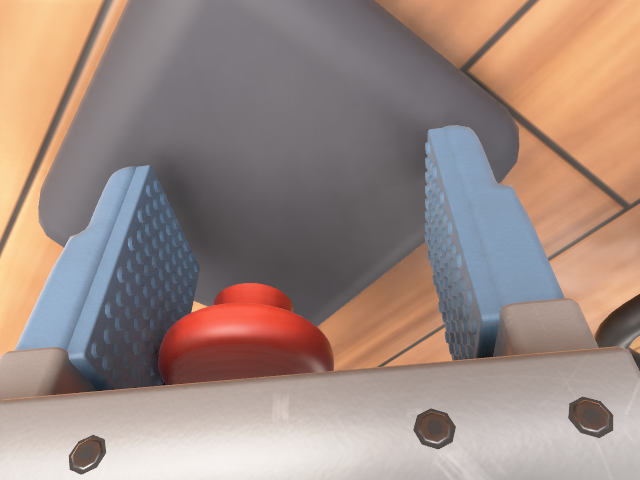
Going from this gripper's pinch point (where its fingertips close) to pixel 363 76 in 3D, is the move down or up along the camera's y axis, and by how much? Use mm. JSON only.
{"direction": "up", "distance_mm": 30}

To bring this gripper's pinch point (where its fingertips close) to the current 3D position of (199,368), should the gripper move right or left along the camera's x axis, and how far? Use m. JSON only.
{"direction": "left", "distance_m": 0.019}

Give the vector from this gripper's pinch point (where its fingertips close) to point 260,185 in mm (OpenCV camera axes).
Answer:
(-11, -6, 10)

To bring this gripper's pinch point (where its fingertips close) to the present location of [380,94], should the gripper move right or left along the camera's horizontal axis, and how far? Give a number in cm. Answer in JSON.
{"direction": "right", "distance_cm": 2.0}

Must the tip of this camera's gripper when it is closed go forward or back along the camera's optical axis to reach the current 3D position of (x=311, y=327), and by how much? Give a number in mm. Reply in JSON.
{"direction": "back", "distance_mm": 26}

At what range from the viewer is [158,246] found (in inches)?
4.63

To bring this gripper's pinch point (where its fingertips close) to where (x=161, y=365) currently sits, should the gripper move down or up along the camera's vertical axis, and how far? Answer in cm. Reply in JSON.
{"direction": "down", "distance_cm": 3.5}

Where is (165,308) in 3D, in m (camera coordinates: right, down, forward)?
(-0.036, 0.016, 0.119)

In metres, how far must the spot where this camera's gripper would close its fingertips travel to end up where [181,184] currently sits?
0.035

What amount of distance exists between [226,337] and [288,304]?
25 mm

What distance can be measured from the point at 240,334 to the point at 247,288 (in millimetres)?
20

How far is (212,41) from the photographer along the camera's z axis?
0.368 ft

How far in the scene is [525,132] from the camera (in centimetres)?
16.5

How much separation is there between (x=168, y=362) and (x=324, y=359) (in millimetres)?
32

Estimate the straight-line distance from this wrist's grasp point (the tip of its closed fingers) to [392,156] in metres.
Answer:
0.028

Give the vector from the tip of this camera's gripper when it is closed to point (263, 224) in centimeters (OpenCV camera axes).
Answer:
(-1.2, 0.4, 2.1)

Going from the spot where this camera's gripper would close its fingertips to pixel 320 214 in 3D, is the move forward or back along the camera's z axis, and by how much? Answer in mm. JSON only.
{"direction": "forward", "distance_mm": 18}

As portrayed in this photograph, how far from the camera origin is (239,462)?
6.1 centimetres

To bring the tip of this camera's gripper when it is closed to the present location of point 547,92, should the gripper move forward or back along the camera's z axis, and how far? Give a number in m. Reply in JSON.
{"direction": "forward", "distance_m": 0.024}

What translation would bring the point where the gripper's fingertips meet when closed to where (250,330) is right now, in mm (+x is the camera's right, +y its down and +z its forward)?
(-8, 26, -33)
